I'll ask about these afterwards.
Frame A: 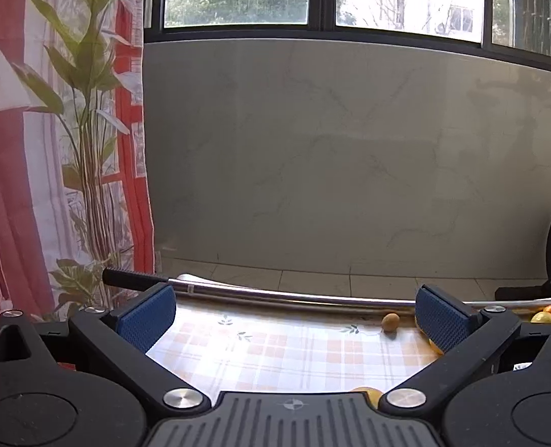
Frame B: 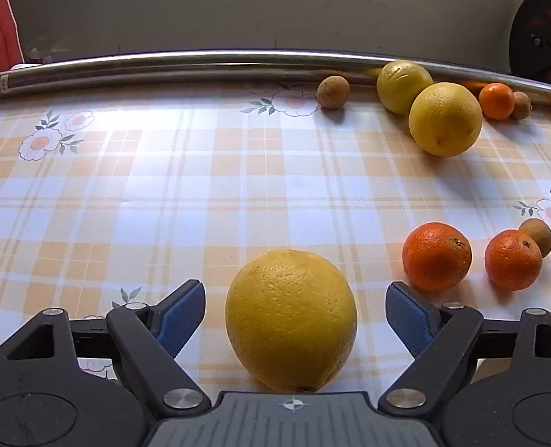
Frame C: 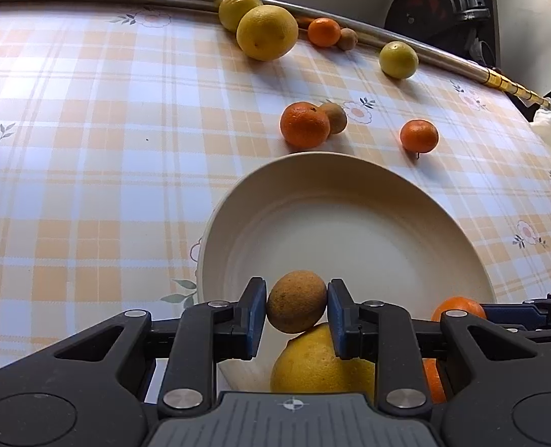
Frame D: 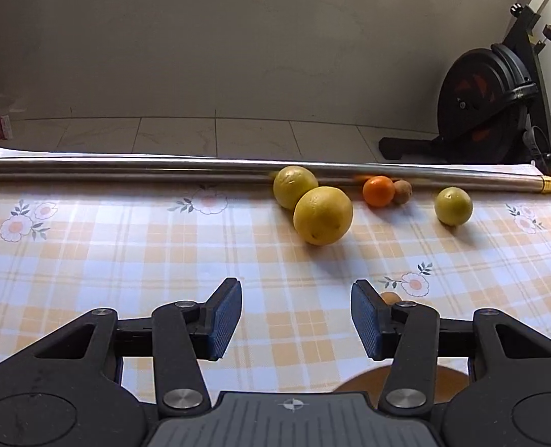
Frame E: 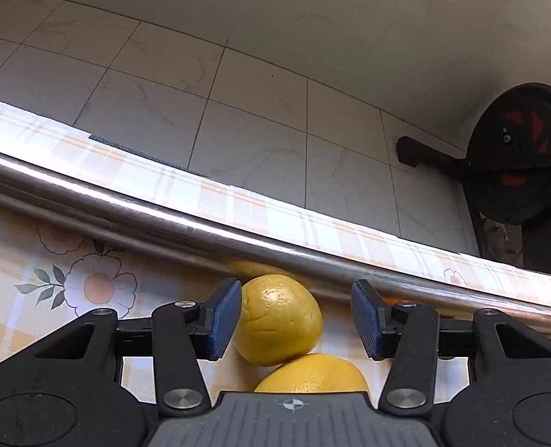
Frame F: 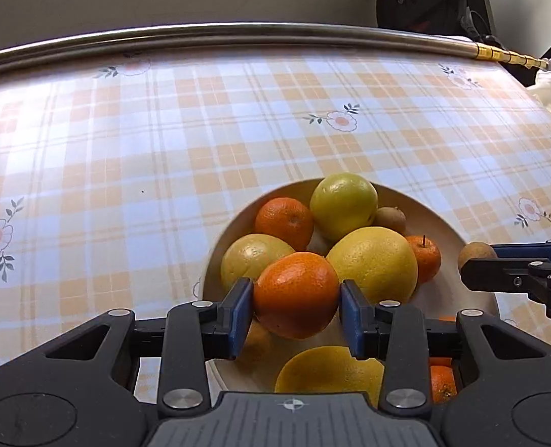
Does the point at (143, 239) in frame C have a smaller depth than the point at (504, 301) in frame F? yep
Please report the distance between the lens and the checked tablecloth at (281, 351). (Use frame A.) 494 mm
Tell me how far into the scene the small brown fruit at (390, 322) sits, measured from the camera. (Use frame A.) 530 mm
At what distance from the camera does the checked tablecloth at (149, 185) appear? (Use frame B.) 239 mm
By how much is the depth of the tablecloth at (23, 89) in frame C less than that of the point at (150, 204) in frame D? 155 mm
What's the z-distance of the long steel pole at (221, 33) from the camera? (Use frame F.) 393 mm
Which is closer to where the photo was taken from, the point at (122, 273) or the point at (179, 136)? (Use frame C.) the point at (122, 273)
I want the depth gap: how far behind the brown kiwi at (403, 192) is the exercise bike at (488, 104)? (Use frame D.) 666 mm
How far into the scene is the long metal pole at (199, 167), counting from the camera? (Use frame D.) 407 mm
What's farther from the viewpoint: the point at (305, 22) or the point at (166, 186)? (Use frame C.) the point at (305, 22)
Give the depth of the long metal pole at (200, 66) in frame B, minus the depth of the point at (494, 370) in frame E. 237 mm
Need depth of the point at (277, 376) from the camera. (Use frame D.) 274 mm
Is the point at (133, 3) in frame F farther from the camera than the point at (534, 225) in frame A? nope
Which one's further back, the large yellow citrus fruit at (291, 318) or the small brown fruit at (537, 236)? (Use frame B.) the small brown fruit
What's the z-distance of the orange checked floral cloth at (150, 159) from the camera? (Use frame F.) 292 mm
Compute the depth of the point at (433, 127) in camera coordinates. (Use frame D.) 1618 mm
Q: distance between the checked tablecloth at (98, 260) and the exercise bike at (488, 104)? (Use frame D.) 1257 mm
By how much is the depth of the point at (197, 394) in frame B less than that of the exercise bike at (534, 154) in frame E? 830 mm
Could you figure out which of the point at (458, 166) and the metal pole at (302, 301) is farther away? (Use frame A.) the point at (458, 166)
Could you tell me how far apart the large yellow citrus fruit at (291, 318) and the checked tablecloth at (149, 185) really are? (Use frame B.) 155 mm
